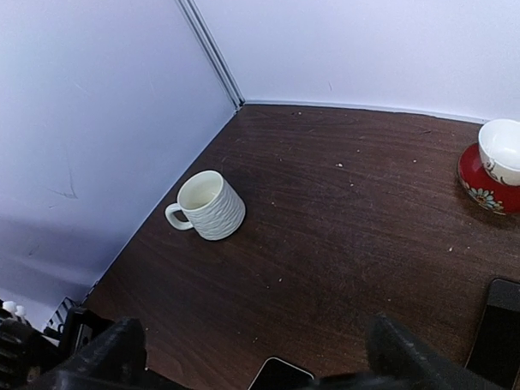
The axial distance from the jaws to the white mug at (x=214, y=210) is 34.5 centimetres.
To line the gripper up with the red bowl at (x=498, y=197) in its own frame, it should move 37.4 centimetres right and 6.6 centimetres down.
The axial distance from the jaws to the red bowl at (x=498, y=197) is 23.1 centimetres.
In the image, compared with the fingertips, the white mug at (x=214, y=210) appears higher.
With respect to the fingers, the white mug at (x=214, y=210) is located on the left.
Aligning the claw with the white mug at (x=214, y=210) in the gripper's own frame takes 6.0 centimetres left and 14.0 centimetres down.
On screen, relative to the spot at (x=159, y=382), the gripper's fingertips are higher.
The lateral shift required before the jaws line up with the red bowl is 37.4 centimetres right.
